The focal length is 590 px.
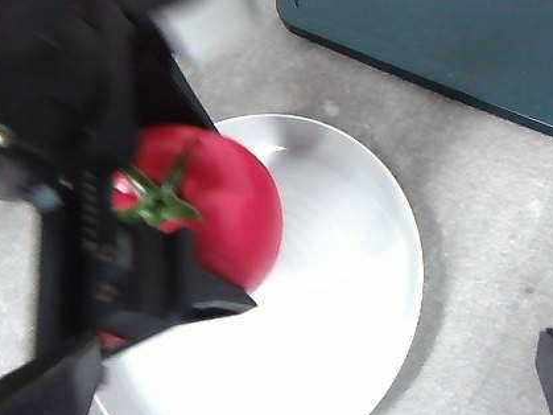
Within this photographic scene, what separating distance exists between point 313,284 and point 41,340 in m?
0.172

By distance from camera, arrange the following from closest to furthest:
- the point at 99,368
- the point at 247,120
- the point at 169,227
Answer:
the point at 99,368 < the point at 169,227 < the point at 247,120

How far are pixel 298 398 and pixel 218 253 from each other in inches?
4.62

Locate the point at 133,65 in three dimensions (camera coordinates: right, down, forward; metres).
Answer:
(-0.043, -0.043, 0.184)

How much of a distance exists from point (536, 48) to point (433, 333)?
0.525 ft

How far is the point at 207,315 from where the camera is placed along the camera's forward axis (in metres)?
0.205

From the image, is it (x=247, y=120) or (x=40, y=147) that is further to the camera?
(x=247, y=120)

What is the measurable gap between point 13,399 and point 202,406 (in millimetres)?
216

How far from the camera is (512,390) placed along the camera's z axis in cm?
25.9

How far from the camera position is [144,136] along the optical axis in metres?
0.203

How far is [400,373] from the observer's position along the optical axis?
0.911 ft

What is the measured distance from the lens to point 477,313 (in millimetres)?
275

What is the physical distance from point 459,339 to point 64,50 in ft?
0.694

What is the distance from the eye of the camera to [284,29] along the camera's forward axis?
14.70 inches

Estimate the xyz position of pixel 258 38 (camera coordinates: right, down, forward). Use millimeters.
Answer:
(-12, -106, 378)

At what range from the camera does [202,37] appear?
17.1 centimetres

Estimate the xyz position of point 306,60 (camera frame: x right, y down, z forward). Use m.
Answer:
(0.018, -0.089, 0.360)

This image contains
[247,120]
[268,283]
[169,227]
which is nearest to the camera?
[169,227]

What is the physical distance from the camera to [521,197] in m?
0.287

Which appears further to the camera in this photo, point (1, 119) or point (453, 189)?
point (453, 189)

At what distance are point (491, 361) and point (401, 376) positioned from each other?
42 mm

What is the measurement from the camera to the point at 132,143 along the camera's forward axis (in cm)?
16.8

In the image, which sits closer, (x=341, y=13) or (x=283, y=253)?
(x=283, y=253)
